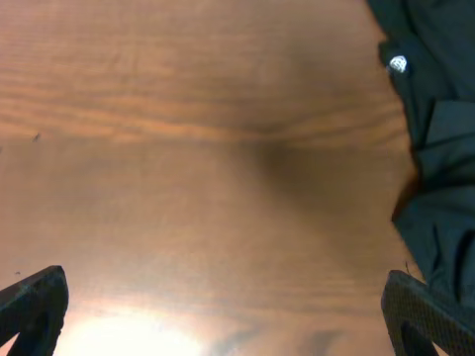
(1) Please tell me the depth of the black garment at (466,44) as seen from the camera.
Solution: 13.3 in.
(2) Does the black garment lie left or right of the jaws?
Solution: Right.
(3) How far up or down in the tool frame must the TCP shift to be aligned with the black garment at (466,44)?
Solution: Up 2.3 in.
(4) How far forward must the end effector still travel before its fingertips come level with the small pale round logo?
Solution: 11.7 in.
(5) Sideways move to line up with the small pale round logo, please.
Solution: Right 7.4 in.
